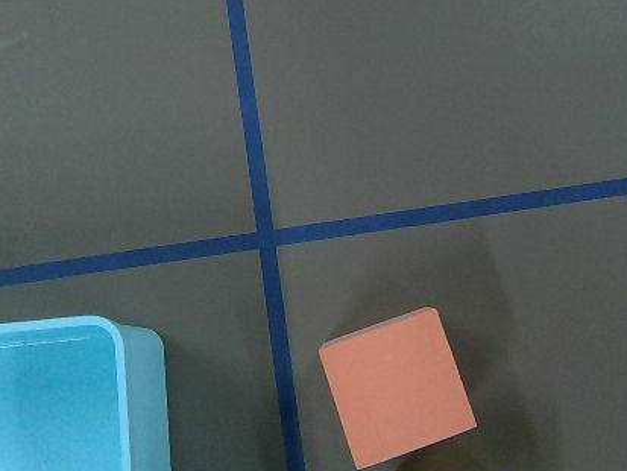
<question>Estimate the camera's range to the point at x=225, y=131.
A: 363.7 cm
B: 178.2 cm
C: 87.3 cm
D: 42.8 cm</question>
<answer>D</answer>
<question>By what amount is the point at x=560, y=43 deeper than the point at x=463, y=397?
A: 7.1 cm
B: 3.7 cm
C: 26.8 cm
D: 13.8 cm</question>
<answer>A</answer>
<question>depth of the point at x=204, y=90
A: 43.1 cm
B: 22.8 cm</question>
<answer>A</answer>
<question>How far is the point at x=204, y=90 to the point at x=225, y=131?
A: 6.1 cm
B: 2.9 cm
C: 26.6 cm
D: 12.7 cm</question>
<answer>B</answer>
<question>Less than 20 cm from the camera: is that where the point at x=12, y=265 is?
A: No
B: Yes</question>
<answer>A</answer>
